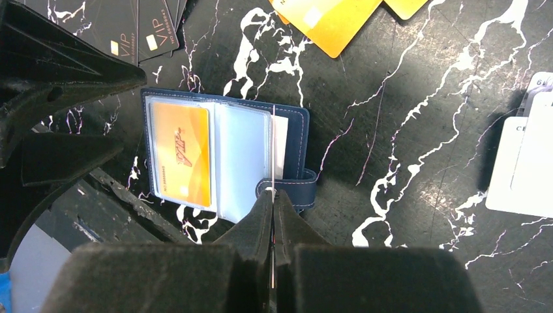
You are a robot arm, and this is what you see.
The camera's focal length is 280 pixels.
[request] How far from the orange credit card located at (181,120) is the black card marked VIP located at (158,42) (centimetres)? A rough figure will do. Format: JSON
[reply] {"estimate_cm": 7}
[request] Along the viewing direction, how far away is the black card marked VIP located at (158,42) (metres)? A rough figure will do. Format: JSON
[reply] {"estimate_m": 0.23}
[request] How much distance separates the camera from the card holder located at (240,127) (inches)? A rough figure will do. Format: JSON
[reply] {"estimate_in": 8}
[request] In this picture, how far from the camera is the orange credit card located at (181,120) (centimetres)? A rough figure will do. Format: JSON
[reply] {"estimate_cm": 23}
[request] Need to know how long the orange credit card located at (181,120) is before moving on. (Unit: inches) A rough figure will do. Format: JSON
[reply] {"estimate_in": 3}
